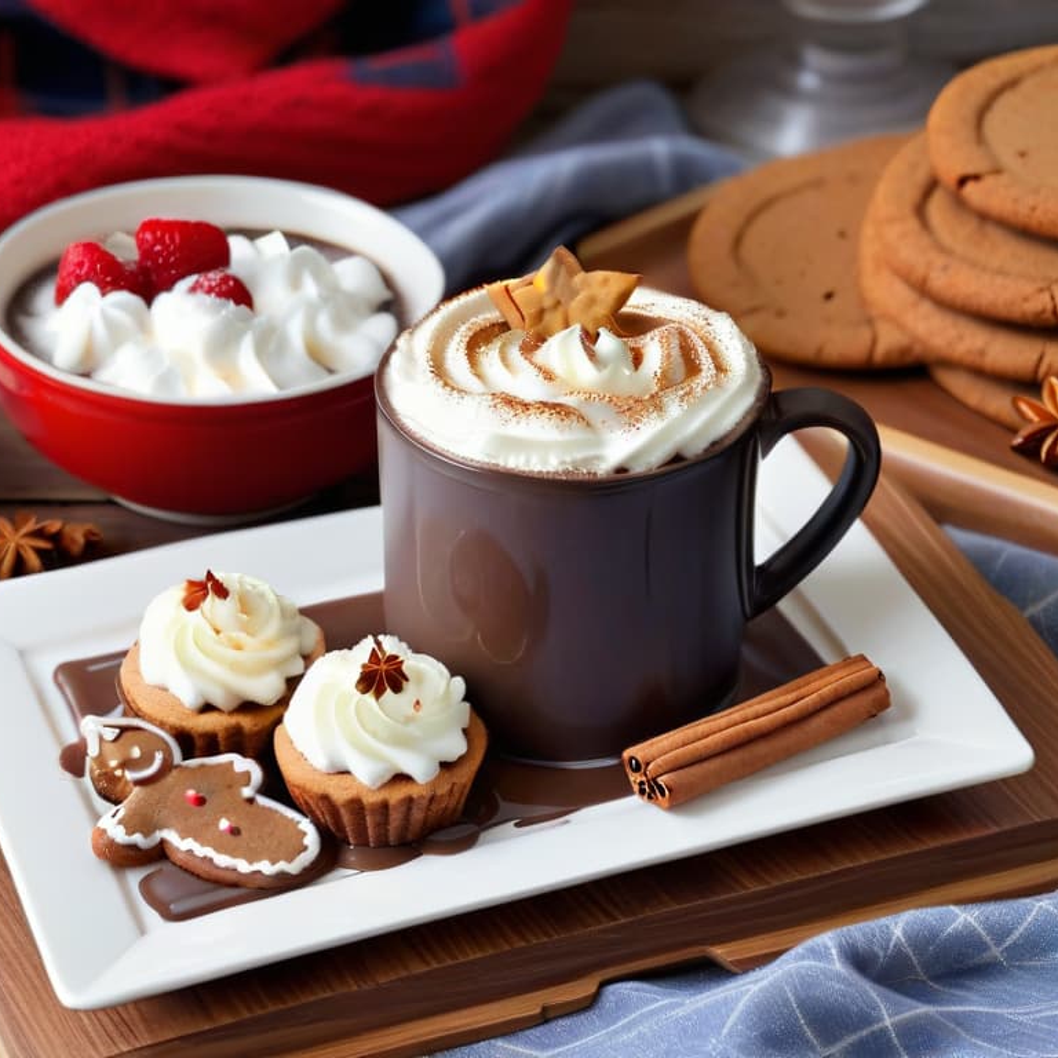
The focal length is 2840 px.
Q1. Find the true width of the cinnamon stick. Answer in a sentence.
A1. My estimate is 0.015 m.

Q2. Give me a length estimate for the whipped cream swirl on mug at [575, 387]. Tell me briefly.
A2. Roughly 0.085 m.

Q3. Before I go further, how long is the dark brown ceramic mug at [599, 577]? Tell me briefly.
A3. 0.113 m end to end.

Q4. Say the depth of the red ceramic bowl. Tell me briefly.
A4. Maybe 0.753 m.

